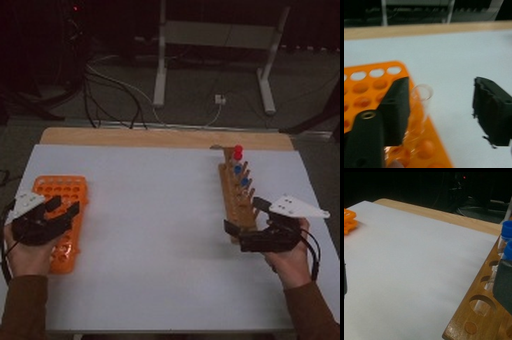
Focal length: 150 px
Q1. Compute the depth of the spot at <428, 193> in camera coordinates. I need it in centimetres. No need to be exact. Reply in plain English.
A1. The distance between the camera and the spot at <428, 193> comes out to 154cm.

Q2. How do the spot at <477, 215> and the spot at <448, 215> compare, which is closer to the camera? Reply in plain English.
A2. Of the two, the spot at <477, 215> and the spot at <448, 215>, the one nearest the camera is the spot at <448, 215>.

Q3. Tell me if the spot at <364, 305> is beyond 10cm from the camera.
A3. yes

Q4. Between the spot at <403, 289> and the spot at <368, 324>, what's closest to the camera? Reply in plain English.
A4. Looking at the spot at <403, 289> and the spot at <368, 324>, what sits nearer the lens is the spot at <368, 324>.

